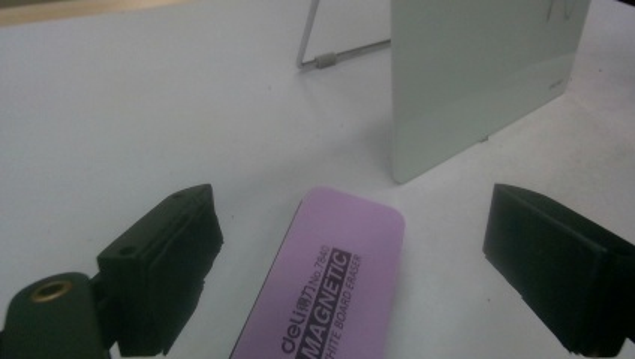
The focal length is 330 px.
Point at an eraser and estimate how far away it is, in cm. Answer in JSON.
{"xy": [321, 311], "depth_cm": 12.5}
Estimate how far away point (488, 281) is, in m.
0.169
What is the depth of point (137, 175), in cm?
19.6
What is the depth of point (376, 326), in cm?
12.4
